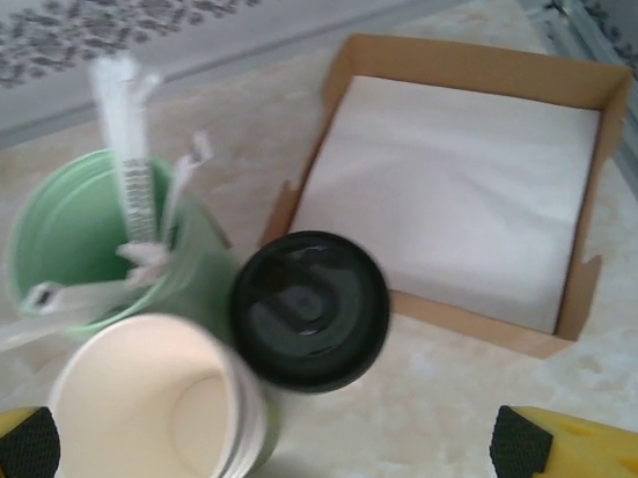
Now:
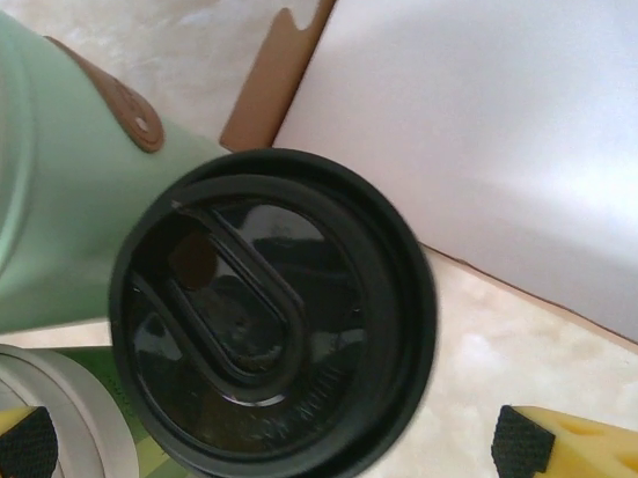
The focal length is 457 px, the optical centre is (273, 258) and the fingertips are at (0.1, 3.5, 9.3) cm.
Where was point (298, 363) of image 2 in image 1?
[333, 313]
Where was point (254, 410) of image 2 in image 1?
[314, 337]
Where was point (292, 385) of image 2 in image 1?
[331, 323]
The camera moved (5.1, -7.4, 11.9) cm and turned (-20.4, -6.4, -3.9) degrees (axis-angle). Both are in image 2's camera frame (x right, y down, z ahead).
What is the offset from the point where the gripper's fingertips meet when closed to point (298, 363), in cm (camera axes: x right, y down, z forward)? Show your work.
Match in image 1: (333, 313)
Lens distortion: small
Without the rotation = (333, 313) rotated by (20.4, 6.4, 3.9) degrees = (390, 153)
Parallax in y = 153 - 363 = -210 px
Pixels from centre = 153 - 258 = -105 px
Depth = (focal length * move down - pixels from centre * move ahead) / parallax = (457 * (-7.4) - (-105) * 11.9) / (-210) = (-3381.8 - (-1249.5)) / (-210) = -2132.3 / (-210) = 10.2 cm
Right of the camera = (x - centre x) * depth / focal length = (298 - 273) * 10.2 / 457 = 0.6 cm
Down from the camera = (y - centre y) * depth / focal length = (363 - 258) * 10.2 / 457 = 2.3 cm
Offset = (right, down, depth) - fingertips = (0.6, 2.3, 10.2) - (0.1, 3.5, 9.3) = (0.5, -1.2, 0.9) cm
If I closed now, would that point be between the fingertips? maybe
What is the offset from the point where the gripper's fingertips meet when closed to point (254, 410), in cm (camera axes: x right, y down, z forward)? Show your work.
Match in image 1: (314, 337)
Lens distortion: small
Without the rotation = (314, 337) rotated by (20.4, 6.4, 3.9) degrees = (367, 177)
Parallax in y = 177 - 410 = -233 px
Pixels from centre = 177 - 258 = -81 px
Depth = (focal length * move down - pixels from centre * move ahead) / parallax = (457 * (-7.4) - (-81) * 11.9) / (-233) = (-3381.8 - (-963.9)) / (-233) = -2417.9 / (-233) = 10.4 cm
Right of the camera = (x - centre x) * depth / focal length = (254 - 273) * 10.4 / 457 = -0.4 cm
Down from the camera = (y - centre y) * depth / focal length = (410 - 258) * 10.4 / 457 = 3.5 cm
Offset = (right, down, depth) - fingertips = (-0.4, 3.5, 10.4) - (0.1, 3.5, 9.3) = (-0.5, 0.0, 1.1) cm
If I closed now, would that point be between the fingertips? maybe
